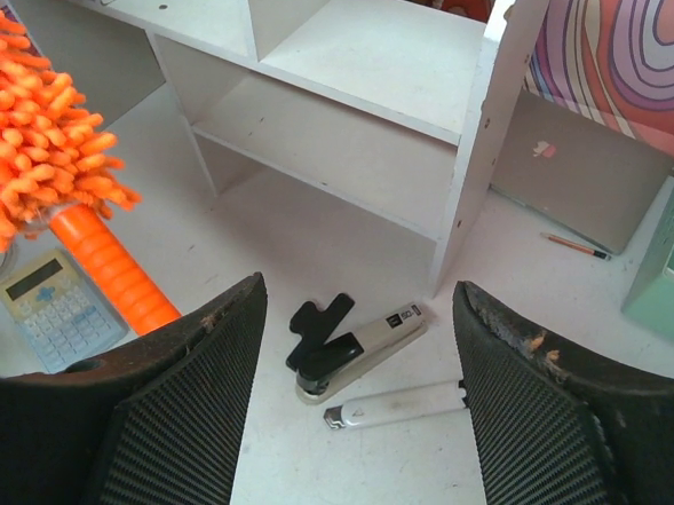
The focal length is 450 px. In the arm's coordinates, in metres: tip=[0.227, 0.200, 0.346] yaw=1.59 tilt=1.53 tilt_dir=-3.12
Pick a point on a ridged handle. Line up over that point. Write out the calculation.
Ridged handle: pixel (77, 227)
Spot straight below the gripper: (367, 475)
Offset right in the image ≈ -0.157 m
Offset up in the image ≈ 0.074 m
Image right, in the arm's axes = (cos(yaw), sin(yaw)) = (cos(1.59), sin(1.59)) = (-0.019, 1.000)
Image up, in the arm's axes = (-sin(yaw), cos(yaw)) = (-1.000, -0.019)
Move = offset right × image right + offset up × image up = -0.157 × (-0.019, 1.000) + 0.074 × (-1.000, -0.019) = (-0.071, -0.158) m
New position = tip + move = (0.227, 0.200) + (-0.071, -0.158) = (0.156, 0.042) m
Length of the move = √((-0.071)² + (-0.158)²) = 0.173 m
Lined up before moving (within 0.02 m)? 0.173 ≥ 0.02, so no
